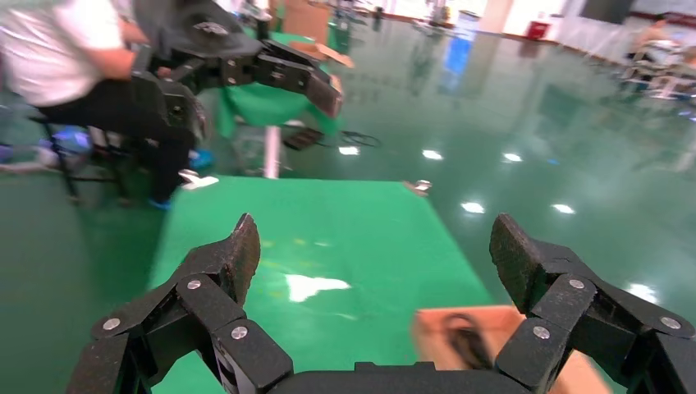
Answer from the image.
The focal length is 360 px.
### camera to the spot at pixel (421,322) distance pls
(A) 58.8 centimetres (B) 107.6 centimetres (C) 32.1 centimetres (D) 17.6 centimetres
A

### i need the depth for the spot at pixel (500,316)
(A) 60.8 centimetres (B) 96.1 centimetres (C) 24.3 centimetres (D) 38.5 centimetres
A

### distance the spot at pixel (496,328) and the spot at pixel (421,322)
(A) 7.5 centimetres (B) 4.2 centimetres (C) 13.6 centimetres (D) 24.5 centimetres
C

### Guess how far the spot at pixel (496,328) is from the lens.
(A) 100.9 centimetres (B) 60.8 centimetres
B

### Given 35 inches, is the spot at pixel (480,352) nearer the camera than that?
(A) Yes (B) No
A

